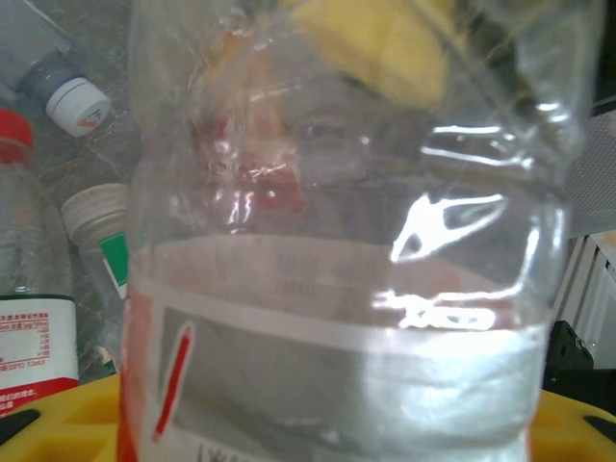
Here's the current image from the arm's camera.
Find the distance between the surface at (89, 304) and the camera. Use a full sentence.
In this image, the depth of the surface at (89, 304) is roughly 0.222 m.
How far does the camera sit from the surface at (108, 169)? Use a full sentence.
The surface at (108, 169) sits 0.253 m from the camera.
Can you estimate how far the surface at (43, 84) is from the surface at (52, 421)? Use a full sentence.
The estimated distance from the surface at (43, 84) to the surface at (52, 421) is 0.213 m.
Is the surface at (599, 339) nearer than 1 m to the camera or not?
Yes
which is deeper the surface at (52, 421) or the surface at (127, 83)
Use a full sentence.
In terms of distance to the camera, between the surface at (52, 421) and the surface at (127, 83) the larger belongs to the surface at (127, 83).
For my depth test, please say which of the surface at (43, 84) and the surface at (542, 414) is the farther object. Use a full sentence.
As for the surface at (43, 84) and the surface at (542, 414), the farther away is the surface at (43, 84).
